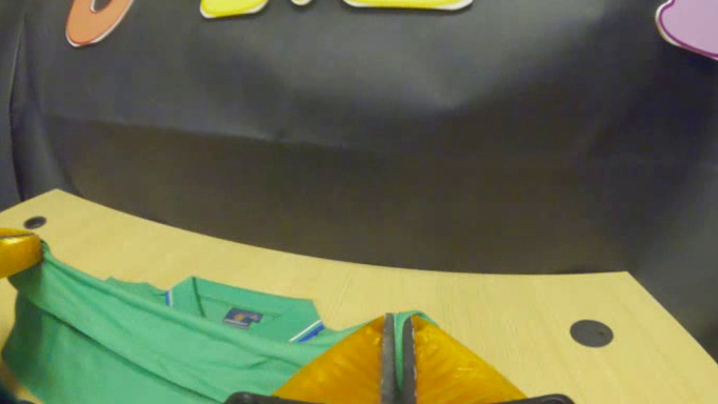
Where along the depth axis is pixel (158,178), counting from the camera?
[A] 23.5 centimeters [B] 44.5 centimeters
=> B
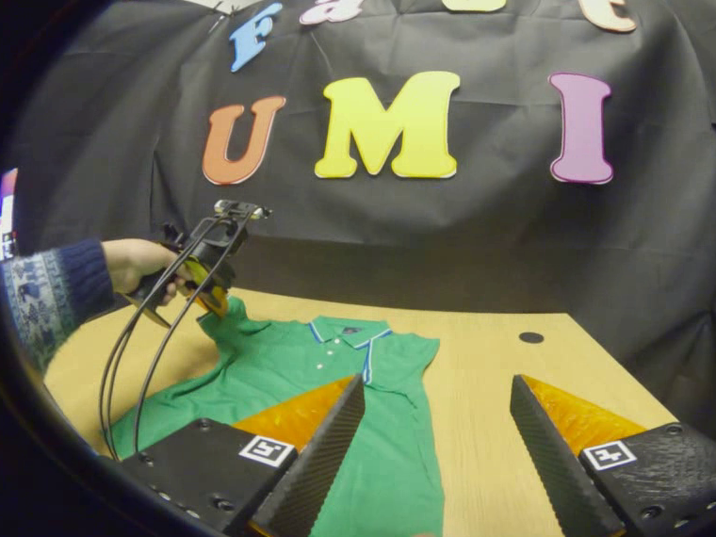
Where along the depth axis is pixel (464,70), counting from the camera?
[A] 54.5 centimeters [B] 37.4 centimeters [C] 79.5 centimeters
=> A
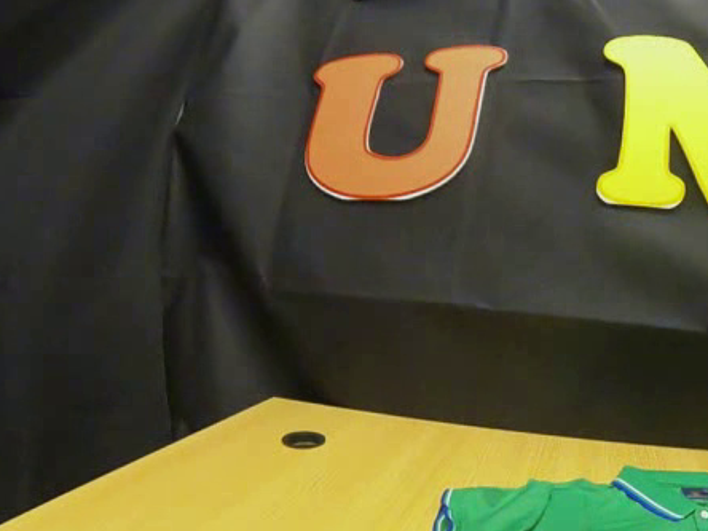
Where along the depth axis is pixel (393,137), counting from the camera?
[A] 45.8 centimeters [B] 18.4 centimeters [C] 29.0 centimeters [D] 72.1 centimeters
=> D
